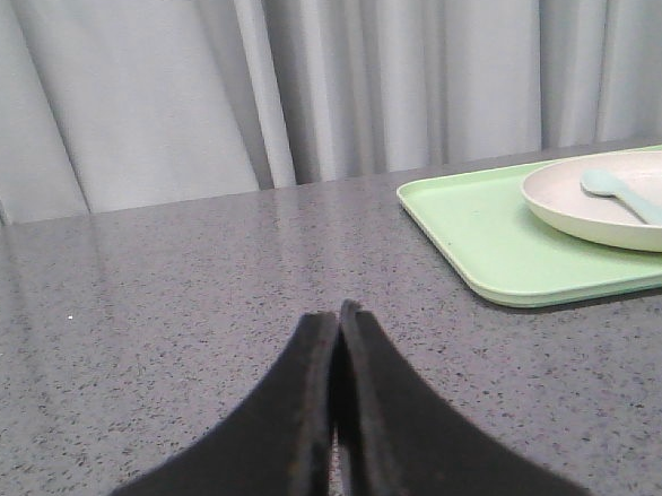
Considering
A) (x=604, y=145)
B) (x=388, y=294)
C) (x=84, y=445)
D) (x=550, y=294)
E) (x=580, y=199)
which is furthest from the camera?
(x=604, y=145)

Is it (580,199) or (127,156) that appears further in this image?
(127,156)

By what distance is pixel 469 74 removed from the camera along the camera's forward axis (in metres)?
0.636

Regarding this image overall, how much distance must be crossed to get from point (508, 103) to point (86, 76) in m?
0.475

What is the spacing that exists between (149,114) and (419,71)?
12.04 inches

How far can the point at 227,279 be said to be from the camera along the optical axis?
420mm

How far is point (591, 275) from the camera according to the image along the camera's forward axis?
0.350 metres

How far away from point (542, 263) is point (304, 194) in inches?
11.99

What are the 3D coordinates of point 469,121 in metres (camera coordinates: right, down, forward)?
(0.167, -0.153, 0.662)

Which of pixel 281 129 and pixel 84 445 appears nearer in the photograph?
pixel 84 445

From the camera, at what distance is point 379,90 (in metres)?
0.641

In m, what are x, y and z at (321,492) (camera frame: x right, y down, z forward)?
(-0.001, 0.032, 0.075)

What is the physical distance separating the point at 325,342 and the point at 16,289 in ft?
1.432

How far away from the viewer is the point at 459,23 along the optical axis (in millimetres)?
614

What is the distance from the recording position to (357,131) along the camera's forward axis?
26.11 inches

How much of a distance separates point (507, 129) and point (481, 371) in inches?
18.19

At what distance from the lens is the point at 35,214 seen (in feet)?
2.092

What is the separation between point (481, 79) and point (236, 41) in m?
0.283

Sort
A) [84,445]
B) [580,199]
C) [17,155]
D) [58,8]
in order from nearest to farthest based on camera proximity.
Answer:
[84,445]
[580,199]
[58,8]
[17,155]

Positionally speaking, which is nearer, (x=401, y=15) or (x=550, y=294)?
(x=550, y=294)

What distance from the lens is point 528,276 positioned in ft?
1.180

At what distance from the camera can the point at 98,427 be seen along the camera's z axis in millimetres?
274

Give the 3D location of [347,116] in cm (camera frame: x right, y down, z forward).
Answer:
(1.9, -15.5, 64.8)
